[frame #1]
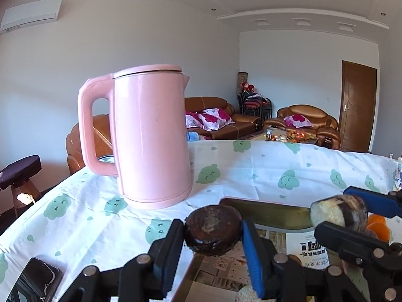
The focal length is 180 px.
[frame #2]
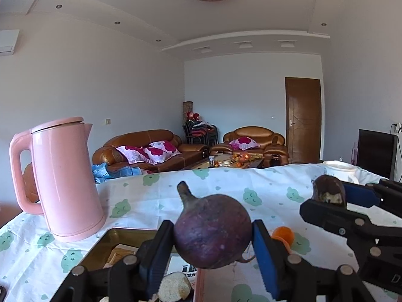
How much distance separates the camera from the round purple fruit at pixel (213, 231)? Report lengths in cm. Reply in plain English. Roughly 9.5 centimetres.
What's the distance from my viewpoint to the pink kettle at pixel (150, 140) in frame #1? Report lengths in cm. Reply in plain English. 26.1 centimetres or so.
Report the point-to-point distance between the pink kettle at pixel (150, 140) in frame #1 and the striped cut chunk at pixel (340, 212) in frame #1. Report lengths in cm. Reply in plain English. roughly 25.2 centimetres
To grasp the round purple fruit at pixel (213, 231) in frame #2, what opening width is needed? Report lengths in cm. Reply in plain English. roughly 4.5 centimetres
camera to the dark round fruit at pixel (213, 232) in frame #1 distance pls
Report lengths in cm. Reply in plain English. Looks like 10.6 centimetres.
